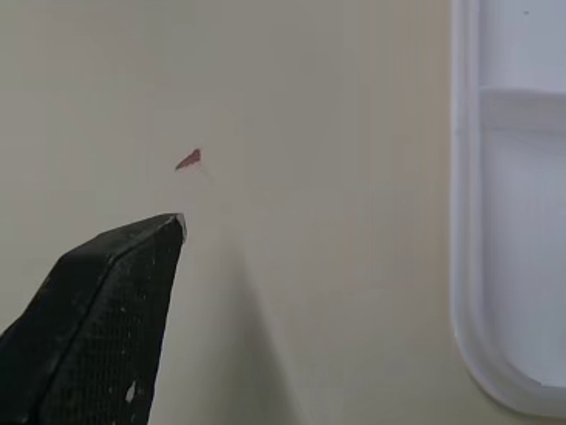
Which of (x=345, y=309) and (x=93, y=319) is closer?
(x=93, y=319)

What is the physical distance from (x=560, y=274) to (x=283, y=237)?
2.35 inches

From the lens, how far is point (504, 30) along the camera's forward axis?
147mm

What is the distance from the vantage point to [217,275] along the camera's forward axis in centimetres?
13.5

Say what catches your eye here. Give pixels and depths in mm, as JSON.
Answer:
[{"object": "tiny red fleck", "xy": [189, 159], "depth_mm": 146}]

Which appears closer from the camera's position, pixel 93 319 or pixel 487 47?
pixel 93 319

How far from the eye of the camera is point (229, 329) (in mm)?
131

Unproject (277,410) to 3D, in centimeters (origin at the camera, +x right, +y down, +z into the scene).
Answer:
(-0.1, 3.9, 12.6)

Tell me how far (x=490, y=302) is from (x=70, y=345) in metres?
0.088

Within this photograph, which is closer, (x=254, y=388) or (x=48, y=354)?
(x=48, y=354)

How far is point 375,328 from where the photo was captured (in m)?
0.129

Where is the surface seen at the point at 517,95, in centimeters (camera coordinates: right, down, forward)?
(5.6, -2.8, 14.0)

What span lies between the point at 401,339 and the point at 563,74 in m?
0.077

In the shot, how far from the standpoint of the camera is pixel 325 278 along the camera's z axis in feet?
0.436

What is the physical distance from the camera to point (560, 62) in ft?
0.475

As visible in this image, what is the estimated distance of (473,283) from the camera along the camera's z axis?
5.00 inches

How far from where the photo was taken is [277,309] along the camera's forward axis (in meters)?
0.131

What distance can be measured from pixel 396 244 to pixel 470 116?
35 mm
